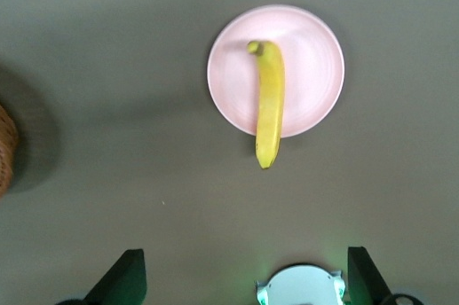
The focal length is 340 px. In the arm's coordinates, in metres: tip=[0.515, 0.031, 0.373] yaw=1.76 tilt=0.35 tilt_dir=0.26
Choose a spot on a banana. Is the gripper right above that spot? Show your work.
Banana: pixel (265, 50)
Where the gripper would land: (252, 53)
Offset right in the picture ~ 0.019 m
Offset up in the picture ~ 0.012 m
Picture right, in the arm's axes = (cos(yaw), sin(yaw)) = (cos(1.76), sin(1.76)) = (-0.188, 0.982)
Picture up, in the arm's axes = (-sin(yaw), cos(yaw)) = (-0.982, -0.188)
Move = offset right * picture right + offset up * picture up = 0.019 * (-0.188, 0.982) + 0.012 * (-0.982, -0.188) = (-0.015, 0.016) m
Goal = tip + move = (0.515, 0.031) + (-0.015, 0.016) = (0.500, 0.047) m
Distance to move = sqrt((-0.015)**2 + 0.016**2) = 0.022 m
Lined up (within 0.02 m)? 0.022 >= 0.02, so no
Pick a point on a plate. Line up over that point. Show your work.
Plate: pixel (312, 51)
Where the gripper would land: (252, 53)
Offset right in the picture ~ 0.087 m
Offset up in the picture ~ 0.001 m
Picture right, in the arm's axes = (cos(yaw), sin(yaw)) = (cos(1.76), sin(1.76)) = (-0.188, 0.982)
Picture up, in the arm's axes = (-sin(yaw), cos(yaw)) = (-0.982, -0.188)
Move = offset right * picture right + offset up * picture up = 0.087 * (-0.188, 0.982) + 0.001 * (-0.982, -0.188) = (-0.017, 0.085) m
Goal = tip + move = (0.515, 0.031) + (-0.017, 0.085) = (0.498, 0.116) m
Distance to move = sqrt((-0.017)**2 + 0.085**2) = 0.087 m
Already lined up (within 0.02 m)? 0.087 >= 0.02, so no
